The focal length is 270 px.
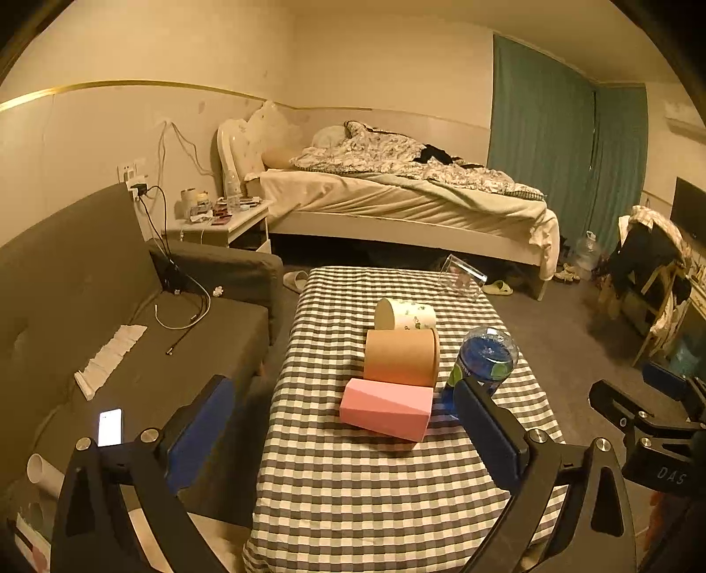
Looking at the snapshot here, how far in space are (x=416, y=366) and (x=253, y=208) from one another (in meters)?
1.183

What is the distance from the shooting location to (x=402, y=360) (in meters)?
0.305

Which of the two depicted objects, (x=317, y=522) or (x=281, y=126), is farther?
(x=281, y=126)

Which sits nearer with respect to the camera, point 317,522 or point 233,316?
point 317,522

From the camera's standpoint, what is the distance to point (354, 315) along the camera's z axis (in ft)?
1.569

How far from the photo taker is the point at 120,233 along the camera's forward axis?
672 millimetres

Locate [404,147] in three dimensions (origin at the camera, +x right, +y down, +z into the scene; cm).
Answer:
(45.0, -111.3, 170.4)

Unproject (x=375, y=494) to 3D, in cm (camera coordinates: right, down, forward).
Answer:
(3.4, 19.8, 22.6)

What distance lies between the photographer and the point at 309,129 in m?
2.464

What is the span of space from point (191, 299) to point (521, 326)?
160.7cm

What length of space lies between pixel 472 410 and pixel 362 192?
1.445 m

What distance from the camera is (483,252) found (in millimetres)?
1425

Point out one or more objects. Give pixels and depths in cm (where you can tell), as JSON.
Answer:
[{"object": "pink faceted cup", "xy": [385, 409], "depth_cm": 26.3}, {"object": "checked table", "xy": [379, 494], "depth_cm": 22.6}, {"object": "lit phone", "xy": [109, 427]}, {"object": "blue cup", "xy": [483, 361], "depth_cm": 26.1}, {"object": "clear cup", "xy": [461, 277]}, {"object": "grey sofa", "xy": [110, 317], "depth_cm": 63.8}]

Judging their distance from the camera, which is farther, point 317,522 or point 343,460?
point 343,460

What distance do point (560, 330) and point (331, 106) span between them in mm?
2835

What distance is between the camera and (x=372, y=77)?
206.3 cm

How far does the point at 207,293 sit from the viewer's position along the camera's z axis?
0.859m

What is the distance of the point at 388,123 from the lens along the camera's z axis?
2.328 m
